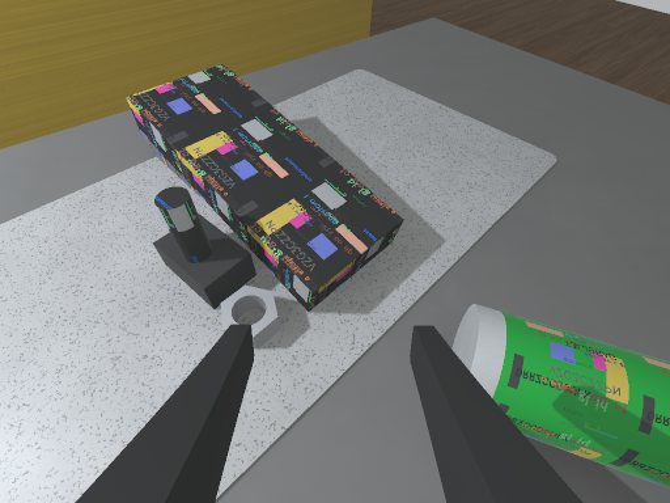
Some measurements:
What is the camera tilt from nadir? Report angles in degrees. roughly 39°
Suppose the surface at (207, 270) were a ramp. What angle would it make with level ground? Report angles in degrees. roughly 0°
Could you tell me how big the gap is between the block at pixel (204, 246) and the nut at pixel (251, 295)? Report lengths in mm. roughly 12 millimetres
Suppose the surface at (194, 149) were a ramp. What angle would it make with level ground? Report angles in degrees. roughly 11°
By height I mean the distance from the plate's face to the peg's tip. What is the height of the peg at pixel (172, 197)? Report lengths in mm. roughly 57 millimetres
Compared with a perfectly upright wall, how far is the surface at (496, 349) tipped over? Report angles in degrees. roughly 77°
